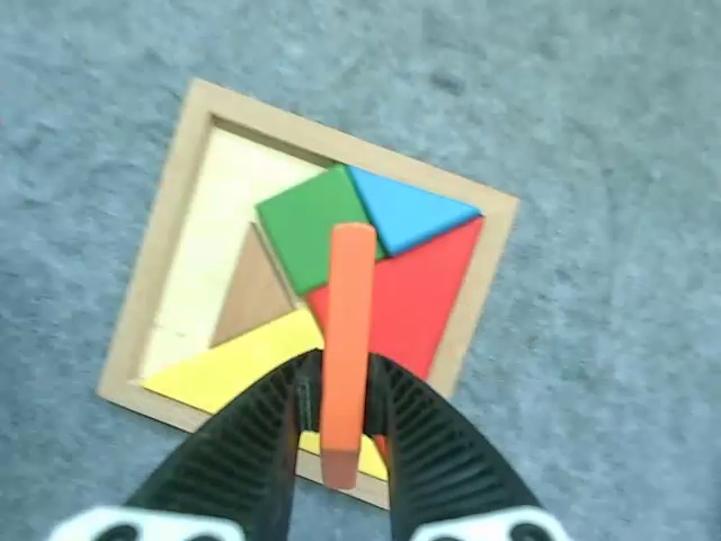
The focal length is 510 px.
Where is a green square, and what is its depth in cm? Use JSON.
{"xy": [299, 216], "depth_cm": 17.6}
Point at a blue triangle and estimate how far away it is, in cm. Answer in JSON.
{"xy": [409, 214], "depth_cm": 17.5}
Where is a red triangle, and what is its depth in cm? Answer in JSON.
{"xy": [417, 284], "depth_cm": 17.7}
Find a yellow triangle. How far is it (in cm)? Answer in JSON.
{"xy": [204, 382], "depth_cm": 18.2}
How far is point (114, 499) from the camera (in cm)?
19.6
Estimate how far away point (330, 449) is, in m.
0.12
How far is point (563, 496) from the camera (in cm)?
18.7
